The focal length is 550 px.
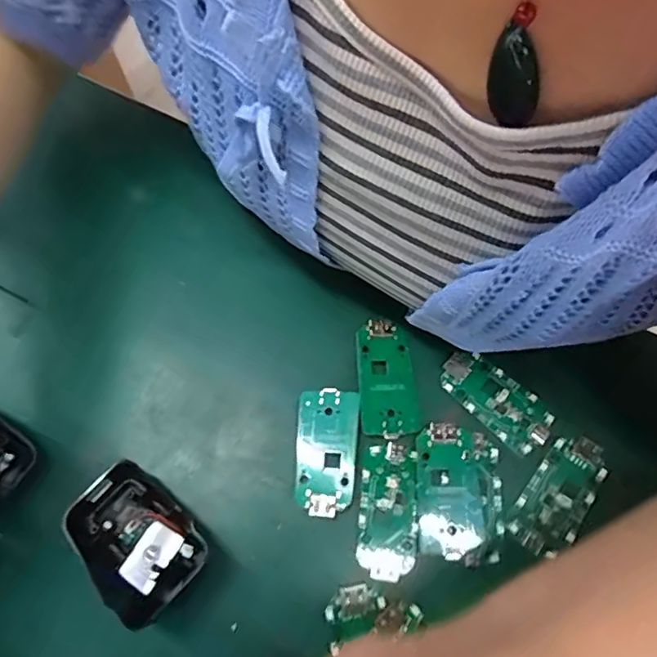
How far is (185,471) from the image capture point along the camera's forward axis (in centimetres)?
28.2

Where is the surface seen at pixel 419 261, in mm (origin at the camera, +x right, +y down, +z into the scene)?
(40, -29, 241)

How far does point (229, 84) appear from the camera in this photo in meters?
0.23

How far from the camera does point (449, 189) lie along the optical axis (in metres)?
0.21

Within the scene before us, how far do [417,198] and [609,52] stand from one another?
0.09m

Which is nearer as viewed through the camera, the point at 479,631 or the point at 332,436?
the point at 479,631

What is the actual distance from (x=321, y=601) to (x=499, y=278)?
17.2 centimetres

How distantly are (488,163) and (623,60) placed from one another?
0.05m

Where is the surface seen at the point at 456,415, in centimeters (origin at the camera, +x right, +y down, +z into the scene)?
(6.8, 4.6, 29.1)

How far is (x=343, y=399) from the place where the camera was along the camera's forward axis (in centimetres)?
29.0

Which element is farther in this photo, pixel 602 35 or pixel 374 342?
pixel 374 342

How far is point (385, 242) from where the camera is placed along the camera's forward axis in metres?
0.24

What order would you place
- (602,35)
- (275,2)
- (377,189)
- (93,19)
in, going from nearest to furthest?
(602,35) → (275,2) → (377,189) → (93,19)

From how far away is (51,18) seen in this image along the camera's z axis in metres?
0.25

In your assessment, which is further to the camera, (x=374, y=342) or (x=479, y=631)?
(x=374, y=342)

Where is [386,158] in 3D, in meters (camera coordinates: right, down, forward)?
(0.023, -0.067, 0.217)

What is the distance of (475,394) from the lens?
0.975 ft

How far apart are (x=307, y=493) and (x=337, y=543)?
0.03 metres

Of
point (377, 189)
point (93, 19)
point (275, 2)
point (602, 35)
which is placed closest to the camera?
point (602, 35)

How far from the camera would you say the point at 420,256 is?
240 millimetres

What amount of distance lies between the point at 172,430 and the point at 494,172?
0.20m

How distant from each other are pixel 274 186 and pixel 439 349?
12.7cm

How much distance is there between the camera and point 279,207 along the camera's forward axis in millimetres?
264
